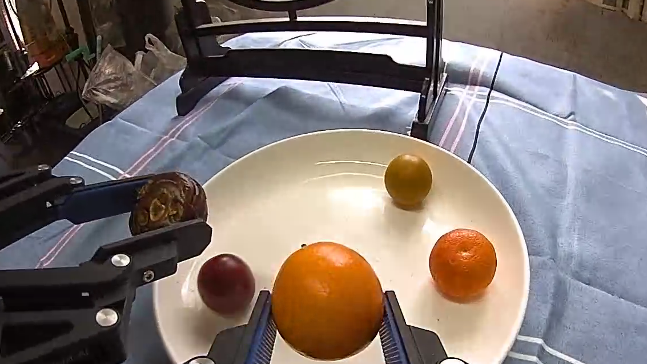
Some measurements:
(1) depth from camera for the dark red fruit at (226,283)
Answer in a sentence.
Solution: The estimated depth of the dark red fruit at (226,283) from the camera is 20.9 cm.
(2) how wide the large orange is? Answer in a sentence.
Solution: For the large orange, the width is 3.6 cm.
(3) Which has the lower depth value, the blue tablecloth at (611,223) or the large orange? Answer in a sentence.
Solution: For the blue tablecloth versus the large orange, closer to the camera is the large orange.
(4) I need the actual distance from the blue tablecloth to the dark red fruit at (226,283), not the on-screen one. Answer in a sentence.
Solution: A straight line from the blue tablecloth to the dark red fruit at (226,283) would be 32.5 cm long.
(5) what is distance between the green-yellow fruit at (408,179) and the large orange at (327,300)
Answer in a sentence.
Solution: Measured point to point, the green-yellow fruit at (408,179) and the large orange are 18.0 cm apart.
